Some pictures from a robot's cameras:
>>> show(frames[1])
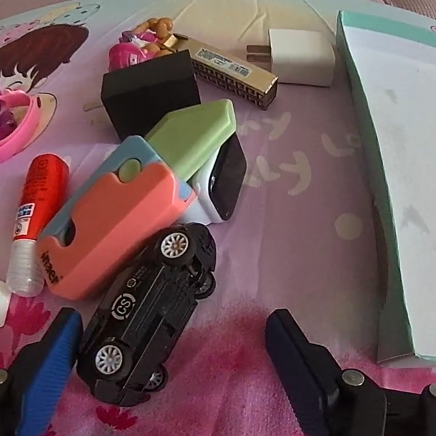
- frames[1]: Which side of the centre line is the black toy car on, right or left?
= left
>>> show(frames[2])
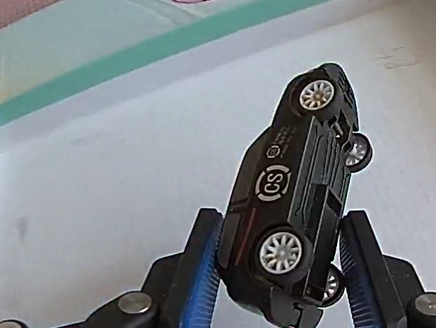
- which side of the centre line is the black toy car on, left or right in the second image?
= right
